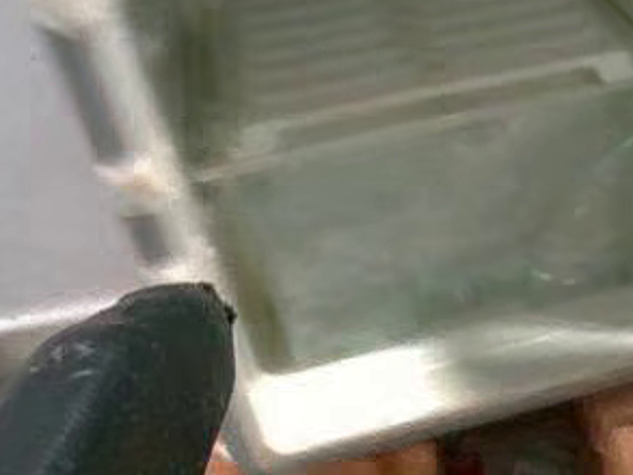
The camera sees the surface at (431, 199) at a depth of 0.703 m.
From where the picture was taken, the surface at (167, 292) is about 0.097 m away.
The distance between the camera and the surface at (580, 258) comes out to 0.765 m.
